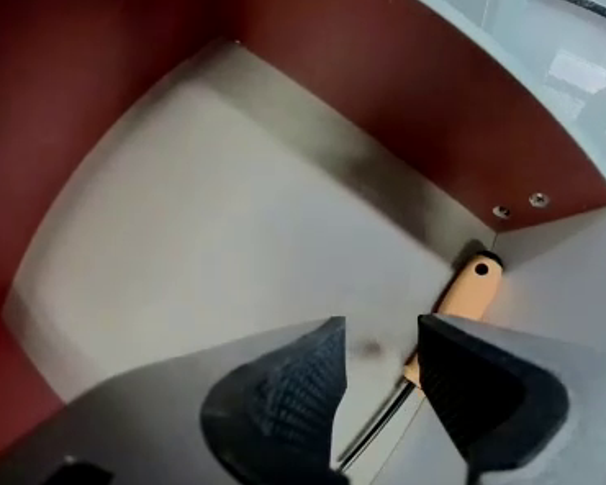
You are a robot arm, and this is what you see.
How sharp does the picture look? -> The picture is somewhat soft and lacks fine detail.
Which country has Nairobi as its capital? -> Kenya
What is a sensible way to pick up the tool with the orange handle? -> Grip it firmly by the handle.
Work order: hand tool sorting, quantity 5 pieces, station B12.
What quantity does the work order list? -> The work order lists a quantity of 5 pieces.
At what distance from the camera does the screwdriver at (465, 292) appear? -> 5.5 in
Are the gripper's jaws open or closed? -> The gripper is open, with a gap between its two jaws.
